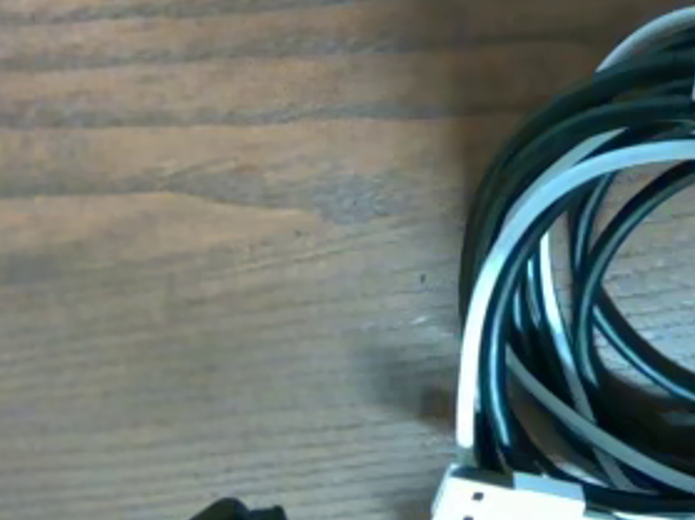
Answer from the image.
nearest pick (pixel (584, 90), pixel (193, 41))	pixel (584, 90)
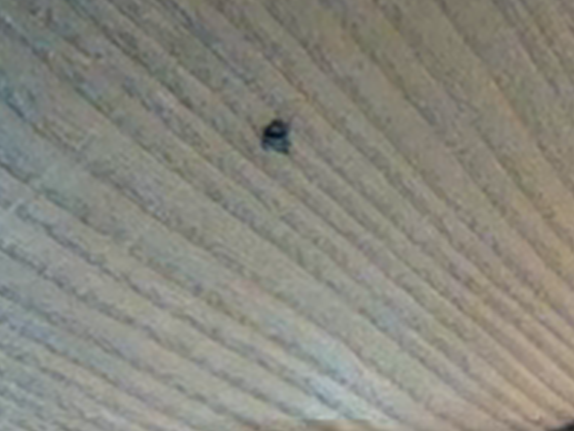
nearest pick (pixel (120, 24), pixel (432, 240))	pixel (120, 24)
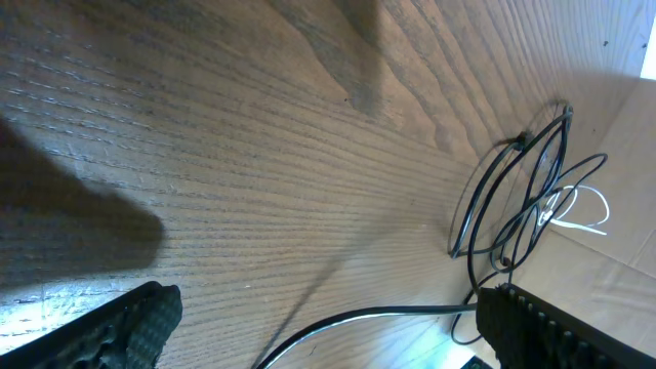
nearest pick (pixel (333, 150), pixel (637, 138))	pixel (333, 150)
